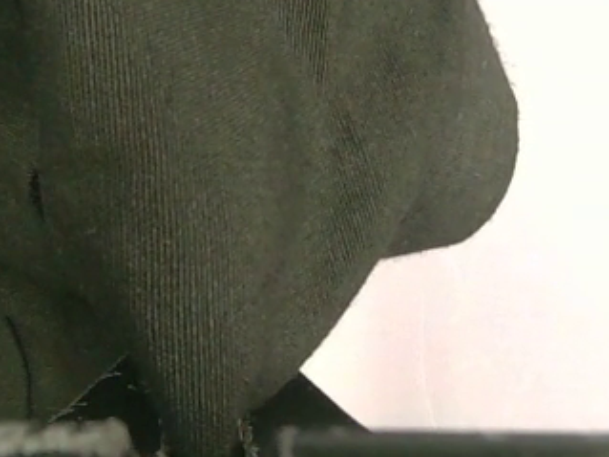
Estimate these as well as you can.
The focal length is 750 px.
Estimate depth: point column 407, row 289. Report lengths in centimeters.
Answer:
~58.6 cm
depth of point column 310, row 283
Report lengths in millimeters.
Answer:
~98 mm
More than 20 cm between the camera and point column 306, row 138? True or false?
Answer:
False
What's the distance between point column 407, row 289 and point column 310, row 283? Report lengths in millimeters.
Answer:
~496 mm
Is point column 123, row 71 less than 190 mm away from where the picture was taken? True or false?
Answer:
True
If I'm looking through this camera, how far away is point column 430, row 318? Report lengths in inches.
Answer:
~21.8 in
